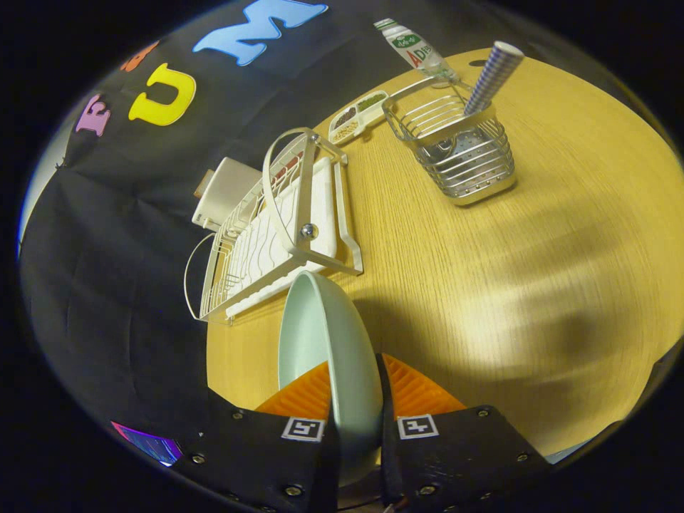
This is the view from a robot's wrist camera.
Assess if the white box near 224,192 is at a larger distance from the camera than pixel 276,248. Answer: Yes.
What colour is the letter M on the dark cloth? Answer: The letter M is light blue.
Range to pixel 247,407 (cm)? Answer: 32.2 cm.
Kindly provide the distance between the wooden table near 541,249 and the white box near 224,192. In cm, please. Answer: 61.9 cm.
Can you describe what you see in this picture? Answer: My gripper is holding a pale green bowl over a wooden table with a white dish rack, a wire basket and a few other items on it, and there are colourful letters on a dark cloth behind.
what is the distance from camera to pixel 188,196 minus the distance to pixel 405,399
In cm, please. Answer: 73.6 cm.
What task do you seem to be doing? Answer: I seem to be moving a bowl, probably to put it in the dish rack or take it out.
